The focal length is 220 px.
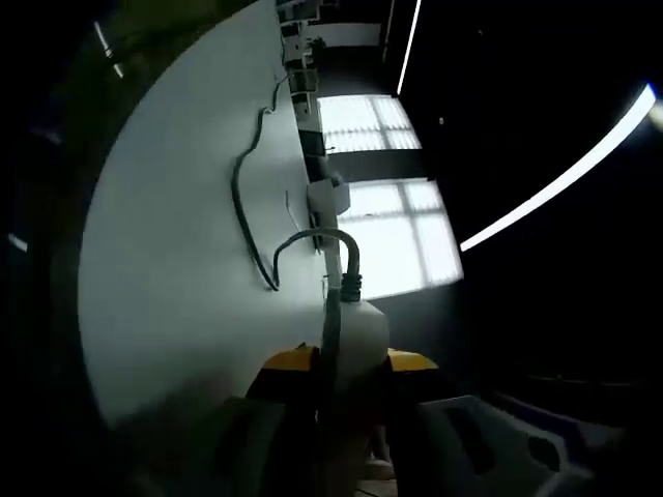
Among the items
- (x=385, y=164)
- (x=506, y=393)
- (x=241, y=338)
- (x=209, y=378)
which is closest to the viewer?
(x=209, y=378)

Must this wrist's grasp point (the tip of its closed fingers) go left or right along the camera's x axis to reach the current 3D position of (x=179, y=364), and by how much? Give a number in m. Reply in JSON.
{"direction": "left", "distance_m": 0.095}

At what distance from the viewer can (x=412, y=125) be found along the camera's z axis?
146.51 inches

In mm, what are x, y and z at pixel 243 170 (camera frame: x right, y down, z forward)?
(-132, -103, 248)

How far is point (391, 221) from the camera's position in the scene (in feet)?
10.553

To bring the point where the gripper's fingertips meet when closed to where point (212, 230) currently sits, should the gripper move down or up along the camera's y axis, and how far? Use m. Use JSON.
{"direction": "up", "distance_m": 0.067}

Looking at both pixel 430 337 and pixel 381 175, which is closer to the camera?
pixel 430 337

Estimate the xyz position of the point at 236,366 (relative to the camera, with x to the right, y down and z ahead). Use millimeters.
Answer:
(-97, 104, 155)

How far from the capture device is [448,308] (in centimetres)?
293.0

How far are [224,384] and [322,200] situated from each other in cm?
112.4

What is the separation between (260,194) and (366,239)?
9.366 ft

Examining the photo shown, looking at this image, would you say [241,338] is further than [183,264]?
Yes

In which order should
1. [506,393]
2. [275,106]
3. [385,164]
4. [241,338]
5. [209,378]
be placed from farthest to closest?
[385,164] → [506,393] → [275,106] → [241,338] → [209,378]

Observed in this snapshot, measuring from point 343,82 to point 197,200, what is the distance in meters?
5.417

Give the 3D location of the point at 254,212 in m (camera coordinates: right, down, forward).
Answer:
(-0.128, -0.051, 0.285)

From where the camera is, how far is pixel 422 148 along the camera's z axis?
3.579 meters

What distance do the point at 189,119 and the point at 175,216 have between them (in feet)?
0.268

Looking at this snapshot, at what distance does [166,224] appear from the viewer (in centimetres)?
9.9

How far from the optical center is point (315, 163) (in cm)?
264.8

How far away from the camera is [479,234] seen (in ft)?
7.542

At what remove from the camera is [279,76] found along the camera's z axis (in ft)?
1.626

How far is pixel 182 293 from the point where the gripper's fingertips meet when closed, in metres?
0.105

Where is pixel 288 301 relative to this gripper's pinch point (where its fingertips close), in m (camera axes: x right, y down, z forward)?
(-0.111, 0.054, 0.290)

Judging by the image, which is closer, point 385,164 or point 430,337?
point 430,337

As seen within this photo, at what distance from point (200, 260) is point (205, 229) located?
0.027 m

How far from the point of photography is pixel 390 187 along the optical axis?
3355 millimetres

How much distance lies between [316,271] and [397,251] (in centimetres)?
213.4
